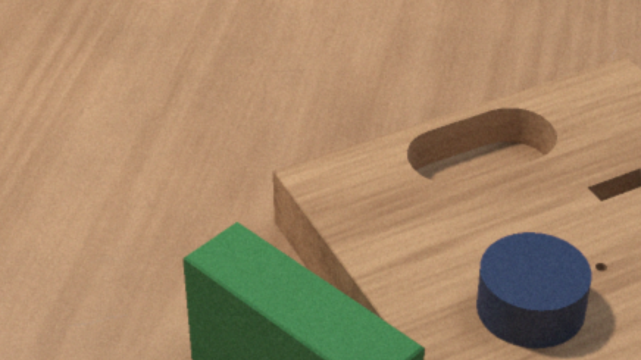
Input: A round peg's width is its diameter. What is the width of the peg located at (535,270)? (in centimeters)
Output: 3.5 cm
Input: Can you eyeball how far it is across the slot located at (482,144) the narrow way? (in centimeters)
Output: 3.2 cm
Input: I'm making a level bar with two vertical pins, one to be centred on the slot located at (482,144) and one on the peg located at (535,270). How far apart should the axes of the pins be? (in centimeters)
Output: 8.5 cm
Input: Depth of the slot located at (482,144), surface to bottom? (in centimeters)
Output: 1.7 cm
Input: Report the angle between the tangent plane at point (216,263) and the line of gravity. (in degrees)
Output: 90°
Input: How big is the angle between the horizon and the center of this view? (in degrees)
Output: 41°
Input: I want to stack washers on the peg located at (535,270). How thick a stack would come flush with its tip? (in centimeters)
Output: 1.7 cm
